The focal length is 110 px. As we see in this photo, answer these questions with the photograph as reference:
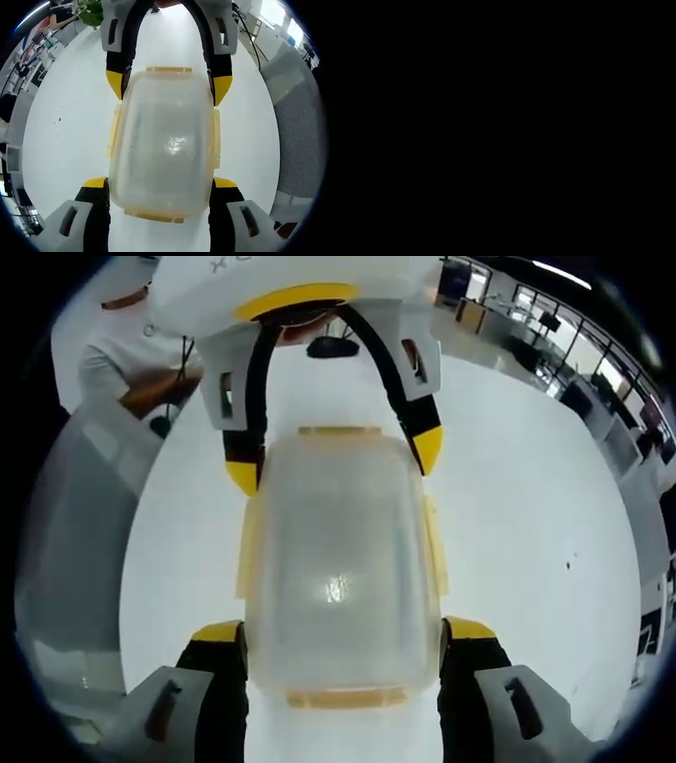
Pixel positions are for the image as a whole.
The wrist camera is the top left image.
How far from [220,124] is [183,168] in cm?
11.0

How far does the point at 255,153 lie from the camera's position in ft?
0.497

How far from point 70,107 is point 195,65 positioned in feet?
1.147

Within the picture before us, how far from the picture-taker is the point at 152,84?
0.144m

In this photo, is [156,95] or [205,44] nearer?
[205,44]

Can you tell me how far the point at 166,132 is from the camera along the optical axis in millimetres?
126

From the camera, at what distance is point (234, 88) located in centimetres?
19.5

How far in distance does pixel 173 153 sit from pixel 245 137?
145 mm

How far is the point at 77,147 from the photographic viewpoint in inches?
7.47

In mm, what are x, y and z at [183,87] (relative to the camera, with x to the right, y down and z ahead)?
(25, -52, 141)

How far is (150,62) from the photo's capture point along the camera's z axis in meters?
0.233

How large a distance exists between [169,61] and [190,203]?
26.9 cm

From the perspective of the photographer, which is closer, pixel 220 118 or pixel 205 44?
pixel 205 44

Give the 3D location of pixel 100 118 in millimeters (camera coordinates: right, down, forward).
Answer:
(-134, -18, 202)

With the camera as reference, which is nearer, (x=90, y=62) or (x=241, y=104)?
(x=241, y=104)

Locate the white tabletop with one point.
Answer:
(63,131)

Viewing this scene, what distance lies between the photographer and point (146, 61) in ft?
0.774

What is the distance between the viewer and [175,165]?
0.373ft
